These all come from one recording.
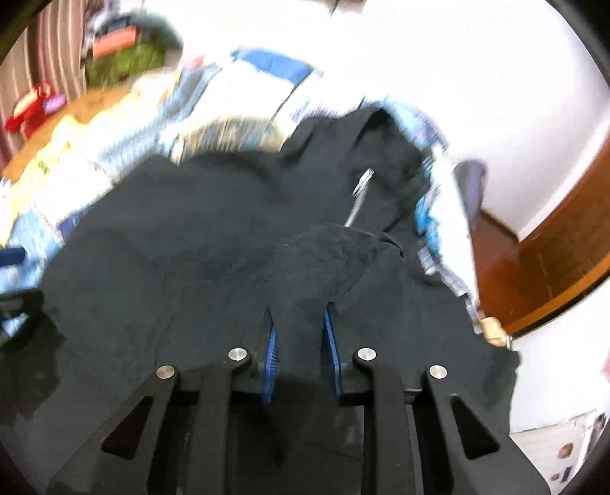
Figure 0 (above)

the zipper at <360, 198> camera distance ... 25 centimetres
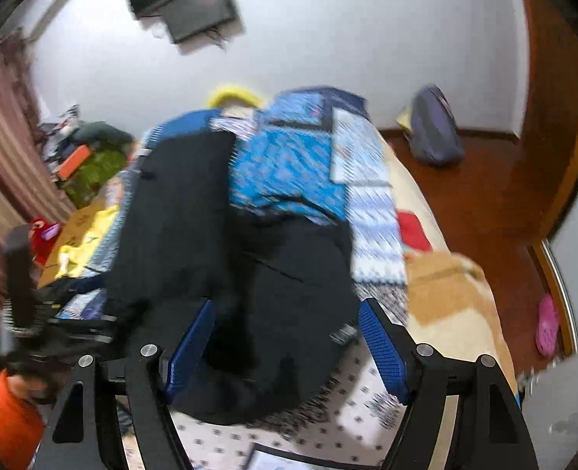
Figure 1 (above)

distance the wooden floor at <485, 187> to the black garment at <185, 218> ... 136 centimetres
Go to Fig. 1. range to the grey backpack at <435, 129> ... 101 centimetres
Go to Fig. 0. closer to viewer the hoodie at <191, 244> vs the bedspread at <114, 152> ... The hoodie
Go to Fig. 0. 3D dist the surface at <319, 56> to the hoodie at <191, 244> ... 134 centimetres
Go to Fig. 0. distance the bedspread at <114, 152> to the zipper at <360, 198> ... 44 centimetres
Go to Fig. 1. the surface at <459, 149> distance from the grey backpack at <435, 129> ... 19 centimetres
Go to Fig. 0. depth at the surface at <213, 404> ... 5 centimetres
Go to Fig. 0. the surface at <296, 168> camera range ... 25 centimetres
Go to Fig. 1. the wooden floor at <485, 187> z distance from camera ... 92 centimetres
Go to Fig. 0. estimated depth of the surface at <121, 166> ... 31 centimetres
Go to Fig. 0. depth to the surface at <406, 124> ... 47 centimetres
